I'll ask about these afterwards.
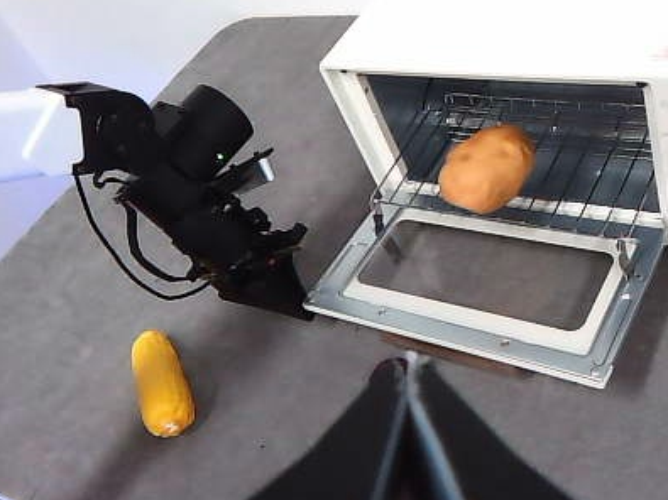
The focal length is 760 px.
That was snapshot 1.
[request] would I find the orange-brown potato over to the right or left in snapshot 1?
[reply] right
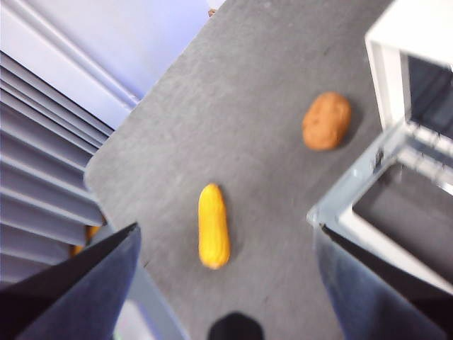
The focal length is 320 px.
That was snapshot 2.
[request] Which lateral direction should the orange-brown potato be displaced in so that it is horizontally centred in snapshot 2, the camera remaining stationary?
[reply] left
